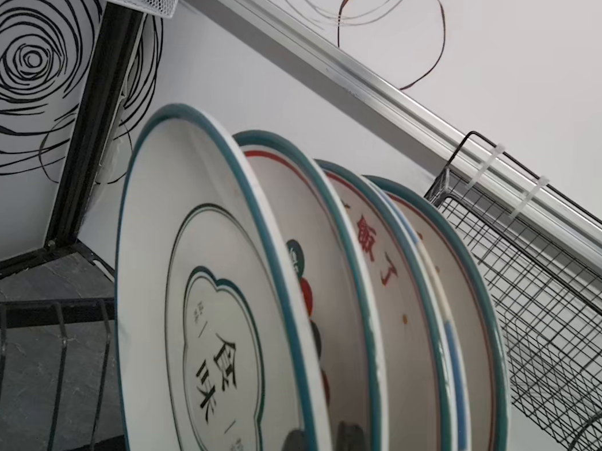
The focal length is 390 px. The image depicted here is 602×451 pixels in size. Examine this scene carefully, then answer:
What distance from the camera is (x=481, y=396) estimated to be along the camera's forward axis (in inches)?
5.64

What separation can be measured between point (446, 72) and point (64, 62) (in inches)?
17.74

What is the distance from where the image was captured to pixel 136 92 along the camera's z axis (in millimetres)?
564

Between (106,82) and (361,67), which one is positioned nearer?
(361,67)

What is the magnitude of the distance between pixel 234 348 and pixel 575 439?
49.1 centimetres

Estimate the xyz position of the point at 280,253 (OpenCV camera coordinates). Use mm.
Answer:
(-4, 6, 83)

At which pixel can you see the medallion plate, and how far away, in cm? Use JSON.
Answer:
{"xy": [213, 338], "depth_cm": 16.9}

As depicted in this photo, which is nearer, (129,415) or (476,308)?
(476,308)

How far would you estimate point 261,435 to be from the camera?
140 millimetres

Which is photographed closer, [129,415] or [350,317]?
[350,317]

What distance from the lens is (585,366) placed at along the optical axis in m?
0.397

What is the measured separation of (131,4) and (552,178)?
44.9cm

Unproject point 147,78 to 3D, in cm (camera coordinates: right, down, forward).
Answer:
(-21.3, -19.3, 55.4)

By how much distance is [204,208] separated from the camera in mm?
166

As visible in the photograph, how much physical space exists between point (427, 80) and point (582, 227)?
0.206m

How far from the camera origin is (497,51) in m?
0.378

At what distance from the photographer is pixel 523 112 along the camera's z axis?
0.380 m

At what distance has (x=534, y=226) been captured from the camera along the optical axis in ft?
1.218
